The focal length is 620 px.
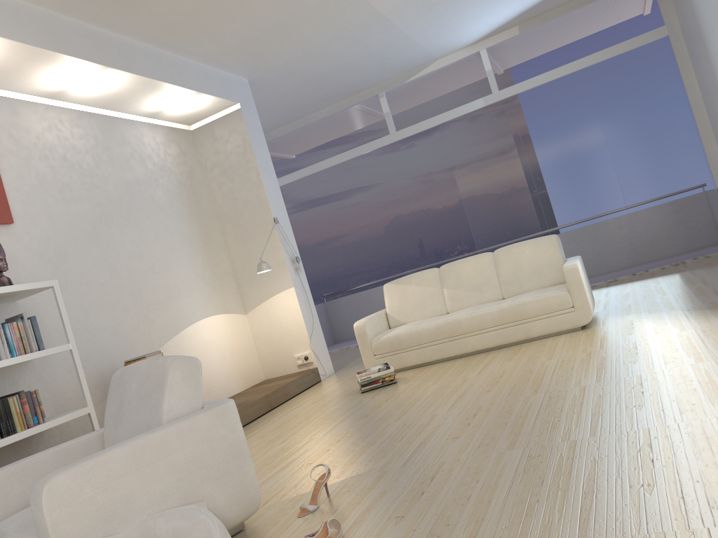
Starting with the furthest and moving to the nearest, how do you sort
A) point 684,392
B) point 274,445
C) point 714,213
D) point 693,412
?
point 714,213
point 274,445
point 684,392
point 693,412

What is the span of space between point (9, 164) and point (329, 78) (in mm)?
4317

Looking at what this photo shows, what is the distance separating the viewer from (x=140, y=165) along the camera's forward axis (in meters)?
6.26

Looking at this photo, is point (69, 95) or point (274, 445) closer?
point (274, 445)

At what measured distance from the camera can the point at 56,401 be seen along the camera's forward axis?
15.3 ft

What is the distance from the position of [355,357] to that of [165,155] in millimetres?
3478

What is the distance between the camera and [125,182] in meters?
5.99

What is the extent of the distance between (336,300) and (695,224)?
5.64 m

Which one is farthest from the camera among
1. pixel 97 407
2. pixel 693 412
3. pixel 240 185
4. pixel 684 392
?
pixel 240 185

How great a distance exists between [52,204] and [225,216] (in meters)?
2.24

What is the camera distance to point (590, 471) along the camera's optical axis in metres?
2.31

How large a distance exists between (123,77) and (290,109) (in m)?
3.65

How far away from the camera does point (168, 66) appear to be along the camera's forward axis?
5.93m

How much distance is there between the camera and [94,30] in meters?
5.12

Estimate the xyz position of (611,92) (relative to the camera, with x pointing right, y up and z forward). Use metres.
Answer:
(3.19, 2.23, 7.87)

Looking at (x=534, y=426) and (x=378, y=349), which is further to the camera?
(x=378, y=349)

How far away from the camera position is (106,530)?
2.28 meters

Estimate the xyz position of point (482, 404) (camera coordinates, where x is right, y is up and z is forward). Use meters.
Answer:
(0.75, -0.82, 3.77)

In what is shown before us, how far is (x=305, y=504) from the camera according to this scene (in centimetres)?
278

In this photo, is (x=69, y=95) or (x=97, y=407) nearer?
(x=97, y=407)

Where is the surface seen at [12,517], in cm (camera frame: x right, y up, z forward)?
(-148, -106, 266)

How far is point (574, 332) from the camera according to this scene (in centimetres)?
526

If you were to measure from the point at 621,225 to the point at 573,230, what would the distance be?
58 cm
